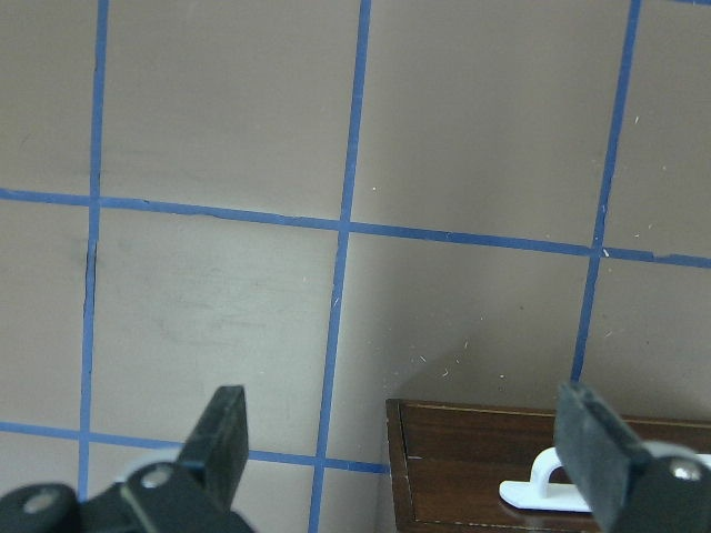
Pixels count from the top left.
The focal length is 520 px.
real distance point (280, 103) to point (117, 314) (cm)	25.8
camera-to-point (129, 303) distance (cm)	50.4
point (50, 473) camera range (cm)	52.6
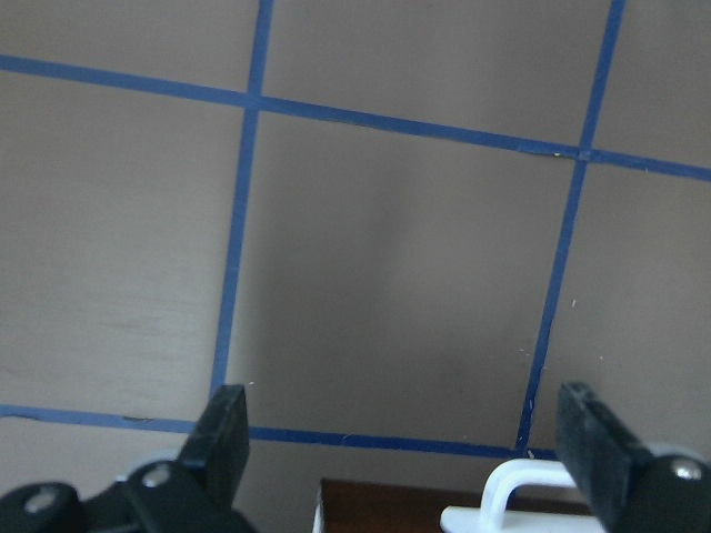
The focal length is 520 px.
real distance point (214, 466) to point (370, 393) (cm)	28.7
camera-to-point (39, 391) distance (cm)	36.8
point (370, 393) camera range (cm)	39.4
